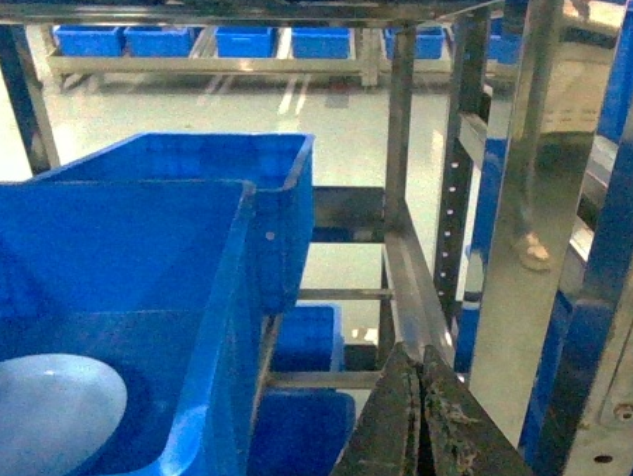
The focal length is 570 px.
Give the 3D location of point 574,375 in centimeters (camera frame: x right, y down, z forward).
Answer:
(16.7, 8.9, 35.4)

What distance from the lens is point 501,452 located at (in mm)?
71

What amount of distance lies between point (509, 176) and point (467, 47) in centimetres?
69.8

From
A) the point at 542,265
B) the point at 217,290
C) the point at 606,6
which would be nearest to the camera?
the point at 606,6

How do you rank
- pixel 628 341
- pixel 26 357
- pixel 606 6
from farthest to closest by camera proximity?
1. pixel 26 357
2. pixel 628 341
3. pixel 606 6

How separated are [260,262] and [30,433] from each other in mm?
275

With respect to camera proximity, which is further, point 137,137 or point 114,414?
point 137,137

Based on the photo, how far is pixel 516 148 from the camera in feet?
0.754

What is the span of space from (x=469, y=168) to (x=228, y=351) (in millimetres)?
711

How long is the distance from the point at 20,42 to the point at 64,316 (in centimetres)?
55.0

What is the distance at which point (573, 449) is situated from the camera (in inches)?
14.31

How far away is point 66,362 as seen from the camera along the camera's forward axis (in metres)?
0.560

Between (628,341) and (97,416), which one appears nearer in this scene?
(628,341)

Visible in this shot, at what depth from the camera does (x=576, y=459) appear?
0.368m

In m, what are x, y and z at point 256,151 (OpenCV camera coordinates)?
(-0.110, -0.162, 1.066)

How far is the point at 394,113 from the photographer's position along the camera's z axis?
963 mm

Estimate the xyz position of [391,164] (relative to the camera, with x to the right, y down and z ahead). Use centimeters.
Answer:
(13.6, -13.3, 100.9)

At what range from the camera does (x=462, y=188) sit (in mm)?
990

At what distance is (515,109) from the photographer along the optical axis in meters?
0.223

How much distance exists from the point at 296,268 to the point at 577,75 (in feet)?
1.870

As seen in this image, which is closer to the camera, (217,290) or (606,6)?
(606,6)

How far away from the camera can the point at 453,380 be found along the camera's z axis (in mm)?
86

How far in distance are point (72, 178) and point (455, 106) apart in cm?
57.9
